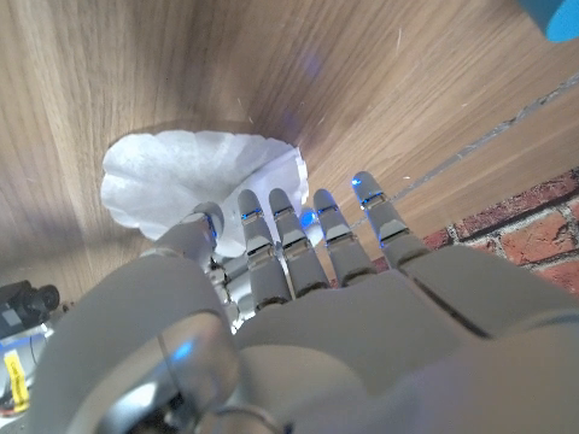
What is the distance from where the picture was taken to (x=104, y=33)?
4.39 inches

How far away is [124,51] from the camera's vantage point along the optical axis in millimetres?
120

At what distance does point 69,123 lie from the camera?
0.142m

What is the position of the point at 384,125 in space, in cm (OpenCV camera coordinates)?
(7.4, -6.6, 22.3)

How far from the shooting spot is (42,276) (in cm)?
29.9

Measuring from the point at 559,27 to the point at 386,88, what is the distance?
3.04 inches

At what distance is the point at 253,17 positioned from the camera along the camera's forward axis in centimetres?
12.5

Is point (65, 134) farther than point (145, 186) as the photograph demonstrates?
No

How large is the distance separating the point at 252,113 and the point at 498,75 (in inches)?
7.04

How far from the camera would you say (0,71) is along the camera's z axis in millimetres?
111

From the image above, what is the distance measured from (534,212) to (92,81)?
595 mm

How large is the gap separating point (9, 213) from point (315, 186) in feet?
0.858

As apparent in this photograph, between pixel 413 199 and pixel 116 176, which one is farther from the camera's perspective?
pixel 413 199

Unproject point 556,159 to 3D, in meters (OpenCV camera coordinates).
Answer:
(0.348, -0.069, 0.391)

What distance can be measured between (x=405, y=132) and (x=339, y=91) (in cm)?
9.0

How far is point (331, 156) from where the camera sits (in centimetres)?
24.1

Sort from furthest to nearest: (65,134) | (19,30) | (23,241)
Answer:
(23,241), (65,134), (19,30)

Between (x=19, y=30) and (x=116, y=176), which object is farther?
(x=116, y=176)

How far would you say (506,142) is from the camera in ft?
1.009

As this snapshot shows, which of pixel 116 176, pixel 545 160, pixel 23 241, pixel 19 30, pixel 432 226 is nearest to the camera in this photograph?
pixel 19 30

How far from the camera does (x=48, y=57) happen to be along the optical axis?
4.42 inches

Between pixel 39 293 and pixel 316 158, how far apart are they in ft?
0.766

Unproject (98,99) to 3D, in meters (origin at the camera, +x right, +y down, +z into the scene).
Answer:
(-0.102, -0.058, 0.135)
